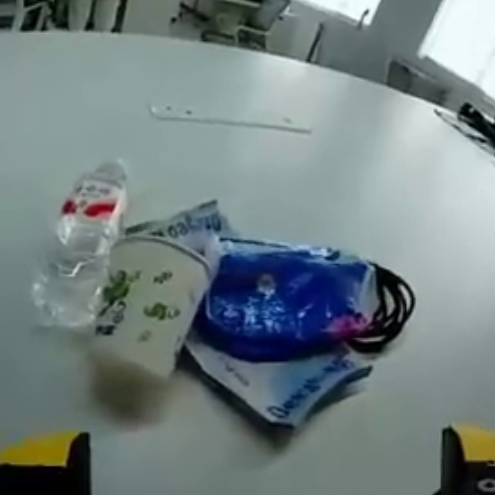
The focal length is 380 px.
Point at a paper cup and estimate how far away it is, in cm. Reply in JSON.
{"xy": [152, 297], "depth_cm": 21.3}
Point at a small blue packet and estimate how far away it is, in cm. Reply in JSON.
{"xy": [280, 392], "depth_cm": 25.5}
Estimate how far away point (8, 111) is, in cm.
42.5
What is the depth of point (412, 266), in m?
0.454
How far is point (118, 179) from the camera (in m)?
0.318
